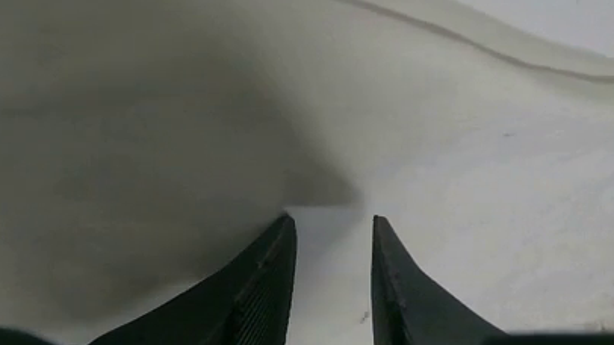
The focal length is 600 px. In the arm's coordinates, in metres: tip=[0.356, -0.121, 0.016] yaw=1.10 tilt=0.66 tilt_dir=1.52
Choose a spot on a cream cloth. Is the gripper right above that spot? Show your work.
Cream cloth: at (504, 171)
Where the gripper would land: (323, 221)
Error right in the picture ≈ 0.065 m
Error up in the picture ≈ -0.012 m (measured parallel to the ground, though from here the point appears above the landing spot)
Picture right, in the arm's axes = (cos(yaw), sin(yaw)) = (cos(1.10), sin(1.10)) = (0.454, 0.891)
Picture up, in the arm's axes = (-sin(yaw), cos(yaw)) = (-0.891, 0.454)
Move = error right × picture right + error up × picture up = 0.065 × (0.454, 0.891) + (-0.012) × (-0.891, 0.454) = (0.040, 0.052) m
Target = tip + move = (0.356, -0.121) + (0.040, 0.052) = (0.396, -0.069) m
Length of the move = √(0.040² + 0.052²) = 0.066 m
Lined up (within 0.02 m)? 0.066 ≥ 0.02, so no
